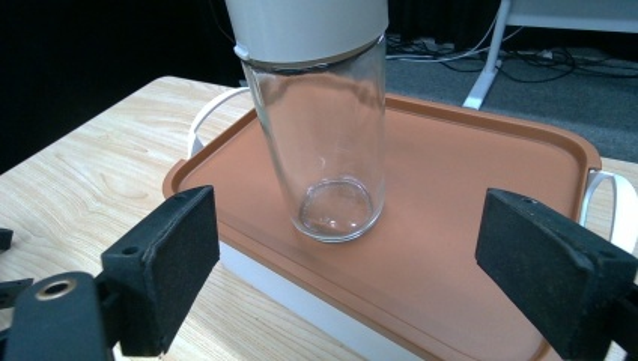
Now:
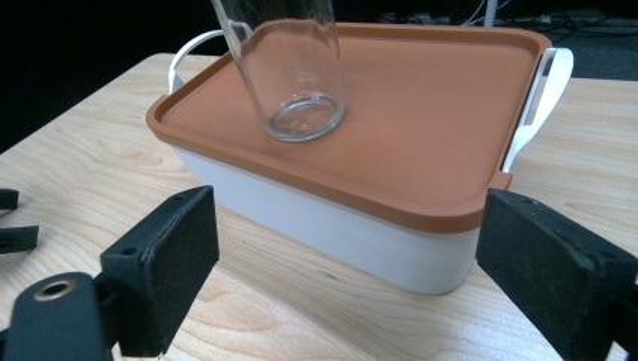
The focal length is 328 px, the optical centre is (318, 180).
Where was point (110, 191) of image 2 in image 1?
[112, 238]
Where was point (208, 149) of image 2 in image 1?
[232, 241]
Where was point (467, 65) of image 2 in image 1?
[507, 162]
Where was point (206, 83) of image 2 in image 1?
[226, 145]
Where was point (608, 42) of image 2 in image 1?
[607, 83]
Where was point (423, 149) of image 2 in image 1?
[468, 272]
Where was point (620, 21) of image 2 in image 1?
[619, 63]
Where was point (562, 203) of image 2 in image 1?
hidden
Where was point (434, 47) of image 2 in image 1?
[469, 132]
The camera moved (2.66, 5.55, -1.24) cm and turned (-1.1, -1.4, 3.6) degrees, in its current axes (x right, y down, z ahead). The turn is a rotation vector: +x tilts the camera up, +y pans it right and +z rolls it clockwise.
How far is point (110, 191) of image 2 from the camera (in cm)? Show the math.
Same point in image 1: (112, 238)
Lens distortion: small
With the camera's turn undone = (112, 238) rotated by (1.1, 1.4, -3.6) degrees = (127, 243)
Shift in y = 243 − 191 = 52 px
Pixels from centre = 243 − 180 = 63 px
Depth = (focal length × move down − pixels from centre × move ahead) ÷ shift = (328 × 5.55 − 63 × (-1.24)) ÷ 52 = (1820.4 − (-78.12)) ÷ 52 = 1898.52 ÷ 52 = 36.5 cm
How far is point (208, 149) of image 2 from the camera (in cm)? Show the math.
Same point in image 1: (232, 241)
Lens distortion: small
With the camera's turn undone = (232, 241) rotated by (1.1, 1.4, -3.6) degrees = (245, 239)
Shift in y = 239 − 149 = 90 px
Pixels from centre = 239 − 180 = 59 px
Depth = (focal length × move down − pixels from centre × move ahead) ÷ shift = (328 × 5.55 − 59 × (-1.24)) ÷ 90 = (1820.4 − (-73.16)) ÷ 90 = 1893.56 ÷ 90 = 21.0 cm
